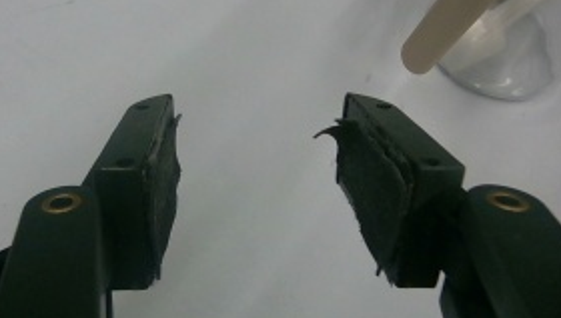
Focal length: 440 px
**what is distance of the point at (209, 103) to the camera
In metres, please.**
Approx. 0.212 metres

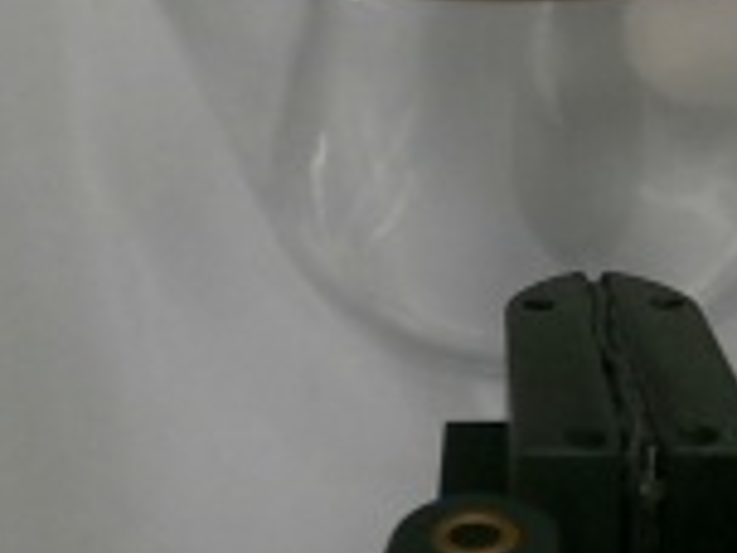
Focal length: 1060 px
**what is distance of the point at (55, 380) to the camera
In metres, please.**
Approx. 0.143 metres

